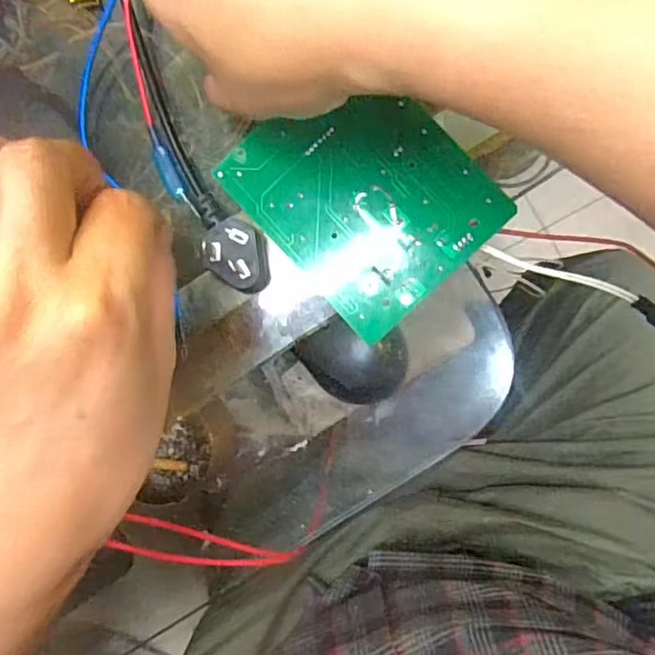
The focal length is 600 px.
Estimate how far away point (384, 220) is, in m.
0.275
